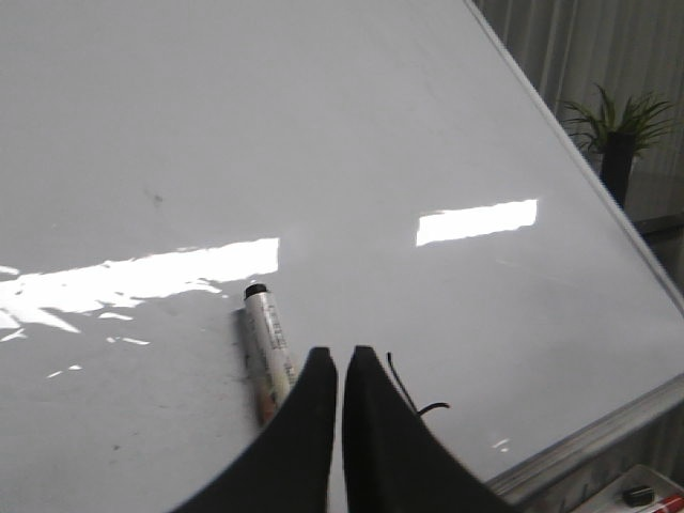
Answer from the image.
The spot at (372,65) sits 493 mm from the camera.
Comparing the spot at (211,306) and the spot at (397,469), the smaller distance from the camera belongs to the spot at (397,469).
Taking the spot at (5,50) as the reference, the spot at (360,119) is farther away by 130 mm.
